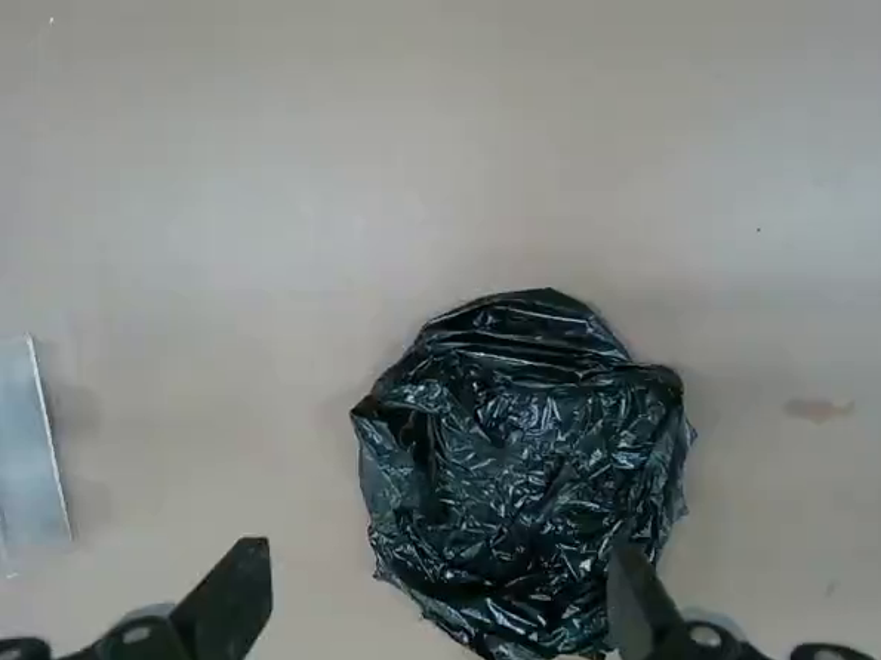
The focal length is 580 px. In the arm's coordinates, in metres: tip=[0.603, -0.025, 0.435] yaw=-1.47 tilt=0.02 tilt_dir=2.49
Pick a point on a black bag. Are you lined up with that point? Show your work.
Black bag: pixel (518, 443)
Going straight down, the gripper lands at: (477, 357)
Gap right in the picture ≈ 0.042 m
Gap up in the picture ≈ -0.092 m
Picture right, in the arm's axes = (cos(yaw), sin(yaw)) = (cos(-1.47), sin(-1.47)) = (0.101, -0.995)
Picture up, in the arm's axes = (-sin(yaw), cos(yaw)) = (0.995, 0.101)
Move = gap right × picture right + gap up × picture up = 0.042 × (0.101, -0.995) + (-0.092) × (0.995, 0.101) = (-0.087, -0.051) m
Goal = tip + move = (0.603, -0.025) + (-0.087, -0.051) = (0.516, -0.076) m
Distance to move = √((-0.087)² + (-0.051)²) = 0.101 m
Lined up (within 0.02 m)? 0.101 ≥ 0.02, so no
